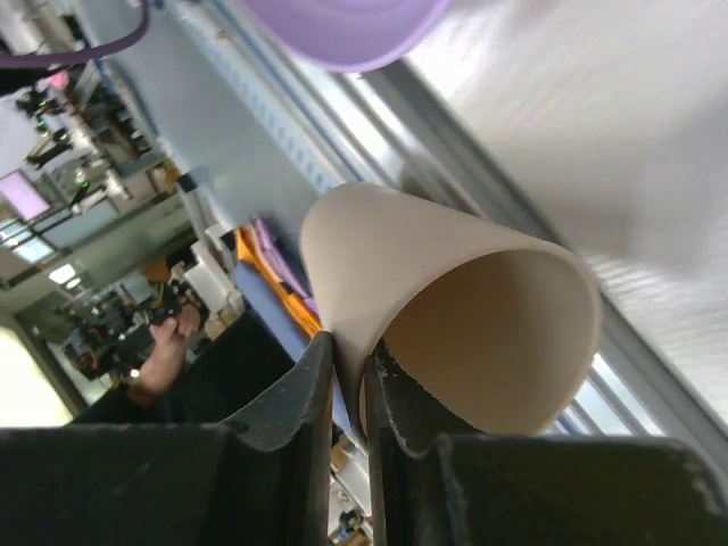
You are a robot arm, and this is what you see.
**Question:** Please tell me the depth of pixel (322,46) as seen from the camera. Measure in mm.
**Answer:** 173mm.

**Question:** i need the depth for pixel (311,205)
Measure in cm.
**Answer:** 35.5cm.

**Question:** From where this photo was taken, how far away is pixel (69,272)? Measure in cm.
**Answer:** 465.0cm.

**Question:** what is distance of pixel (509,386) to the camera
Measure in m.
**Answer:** 0.161m.

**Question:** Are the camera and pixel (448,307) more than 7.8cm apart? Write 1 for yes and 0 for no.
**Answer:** 1

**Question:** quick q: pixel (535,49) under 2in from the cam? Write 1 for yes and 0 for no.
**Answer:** 0

